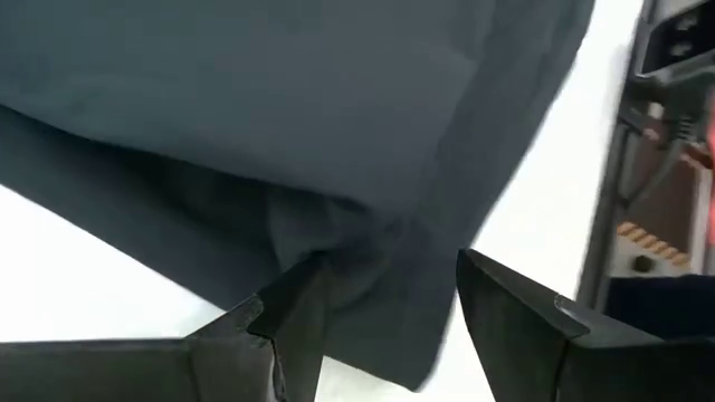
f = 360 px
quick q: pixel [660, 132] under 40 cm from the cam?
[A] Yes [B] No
[A] Yes
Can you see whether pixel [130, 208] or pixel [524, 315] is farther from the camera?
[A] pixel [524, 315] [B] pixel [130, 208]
[B] pixel [130, 208]
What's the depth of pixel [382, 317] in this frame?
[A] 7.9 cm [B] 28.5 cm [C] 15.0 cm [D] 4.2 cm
[C] 15.0 cm
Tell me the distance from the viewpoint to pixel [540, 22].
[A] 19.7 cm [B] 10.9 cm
[A] 19.7 cm
